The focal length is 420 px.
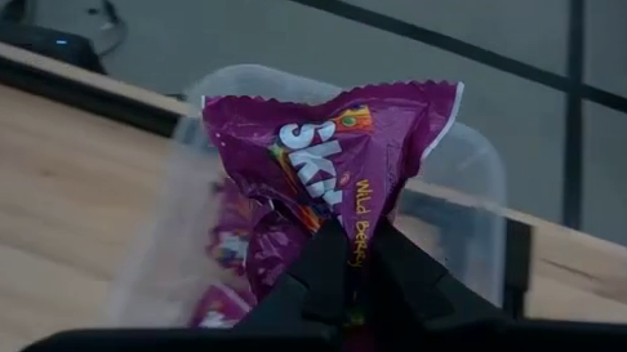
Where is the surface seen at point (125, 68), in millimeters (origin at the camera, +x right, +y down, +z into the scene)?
(-614, -349, 1337)

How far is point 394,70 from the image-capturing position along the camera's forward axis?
151.2cm

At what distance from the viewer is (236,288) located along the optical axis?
0.336m

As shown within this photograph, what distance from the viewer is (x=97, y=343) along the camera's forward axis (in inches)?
1.41

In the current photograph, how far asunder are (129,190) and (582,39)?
196.7 centimetres

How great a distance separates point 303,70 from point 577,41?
3.845 ft

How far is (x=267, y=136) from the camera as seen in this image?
0.108 m

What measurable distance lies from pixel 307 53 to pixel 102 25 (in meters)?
0.708

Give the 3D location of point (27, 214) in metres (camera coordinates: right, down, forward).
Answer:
(-0.238, 0.032, 0.341)

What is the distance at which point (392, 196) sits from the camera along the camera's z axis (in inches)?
3.92

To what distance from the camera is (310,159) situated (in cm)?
10.3

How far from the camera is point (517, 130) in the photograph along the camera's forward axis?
4.912ft

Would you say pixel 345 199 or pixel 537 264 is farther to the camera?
pixel 537 264

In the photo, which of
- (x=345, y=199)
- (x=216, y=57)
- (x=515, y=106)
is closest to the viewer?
(x=345, y=199)

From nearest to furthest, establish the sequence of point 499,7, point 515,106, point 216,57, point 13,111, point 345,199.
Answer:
1. point 345,199
2. point 13,111
3. point 216,57
4. point 515,106
5. point 499,7

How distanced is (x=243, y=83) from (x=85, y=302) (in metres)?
0.220

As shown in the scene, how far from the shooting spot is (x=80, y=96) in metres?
0.372

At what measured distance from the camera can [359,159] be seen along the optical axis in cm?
10.1

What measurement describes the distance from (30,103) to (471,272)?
0.426 m

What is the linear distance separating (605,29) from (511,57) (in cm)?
52.7

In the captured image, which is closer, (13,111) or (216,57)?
(13,111)

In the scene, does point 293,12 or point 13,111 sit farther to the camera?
point 293,12

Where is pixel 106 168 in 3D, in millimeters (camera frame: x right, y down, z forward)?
(-184, -7, 366)
